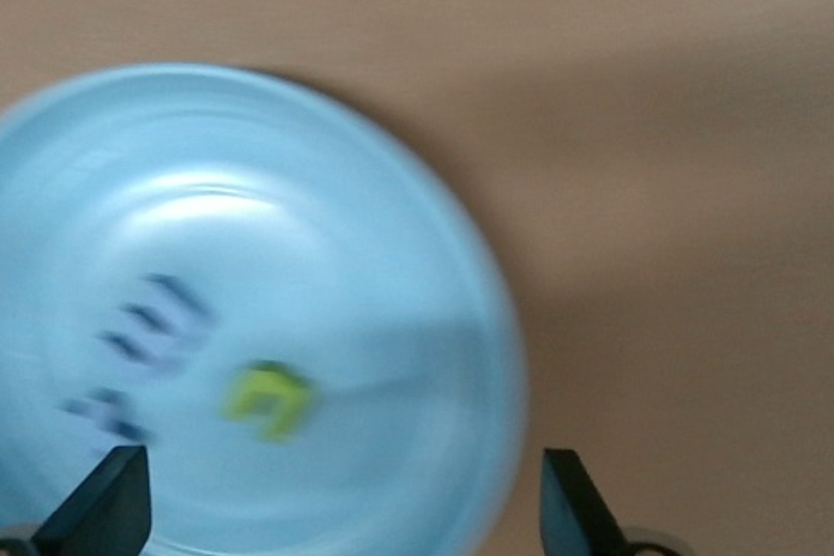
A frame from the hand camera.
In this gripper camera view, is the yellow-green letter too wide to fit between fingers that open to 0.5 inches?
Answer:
yes
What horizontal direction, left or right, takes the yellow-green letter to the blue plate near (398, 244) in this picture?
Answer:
right
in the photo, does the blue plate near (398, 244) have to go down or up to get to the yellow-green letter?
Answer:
down
